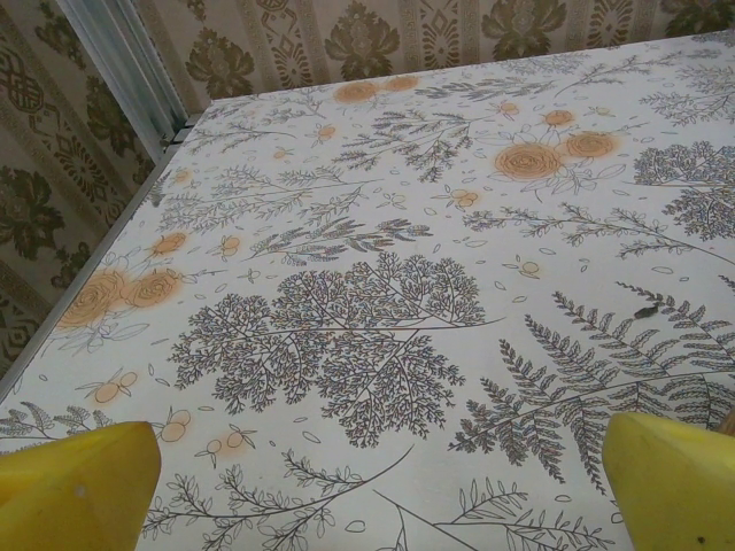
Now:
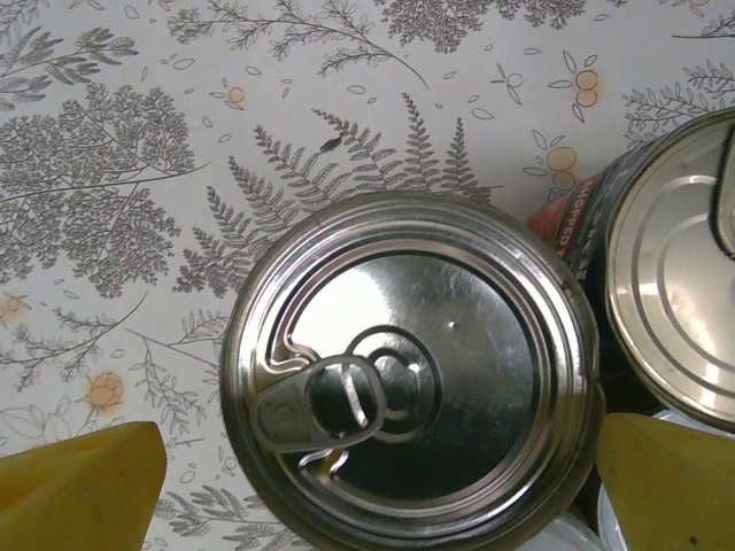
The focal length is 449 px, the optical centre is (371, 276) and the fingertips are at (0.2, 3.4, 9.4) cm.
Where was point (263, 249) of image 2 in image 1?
[576, 410]
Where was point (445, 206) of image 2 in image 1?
out of view
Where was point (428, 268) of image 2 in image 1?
out of view
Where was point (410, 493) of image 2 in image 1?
out of view
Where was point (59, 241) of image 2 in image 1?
[314, 377]
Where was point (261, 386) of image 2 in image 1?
out of view
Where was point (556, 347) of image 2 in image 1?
out of view
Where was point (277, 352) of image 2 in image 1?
out of view
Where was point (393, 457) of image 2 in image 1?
out of view
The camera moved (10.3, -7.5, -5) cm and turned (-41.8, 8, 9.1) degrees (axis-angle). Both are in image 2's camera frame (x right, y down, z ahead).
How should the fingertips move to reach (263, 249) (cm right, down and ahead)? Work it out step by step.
Same point in image 1: (576, 410)
Lens distortion: small
With the camera's turn undone = (576, 410) rotated by (41.8, -8, -9.1) degrees = (507, 36)
Parallax in x = 507 − 263 = 244 px
Pixels from centre = 507 − 371 = 136 px
Depth = (focal length × move right − pixels from centre × move ahead) / parallax = (449 × 10.3 − 136 × (-5)) / 244 = (4624.7 − (-680)) / 244 = 5304.7 / 244 = 21.7 cm
Right of the camera = (x − centre x) × depth / focal length = (263 − 371) × 21.7 / 449 = -5.2 cm
Down from the camera = (y − centre y) × depth / focal length = (249 − 276) × 21.7 / 449 = -1.3 cm
From the fingertips = (right, down, depth) − fingertips = (-5.2, -1.3, 21.7) − (0.2, 3.4, 9.4) = (-5.4, -4.7, 12.3) cm
Between the fingers? no
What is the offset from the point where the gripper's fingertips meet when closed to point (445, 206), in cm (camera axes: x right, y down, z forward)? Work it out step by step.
Same point in image 1: out of view, so can't triangulate
Estimated depth ≈ 10.2 cm
Right of the camera = (x − centre x) × depth / focal length = (445 − 371) × 10.2 / 449 = 1.7 cm
Down from the camera = (y − centre y) × depth / focal length = (206 − 276) × 10.2 / 449 = -1.6 cm
From the fingertips = (right, down, depth) − fingertips = (1.7, -1.6, 10.2) − (0.2, 3.4, 9.4) = (1.5, -5.0, 0.8) cm
Between the fingers? no
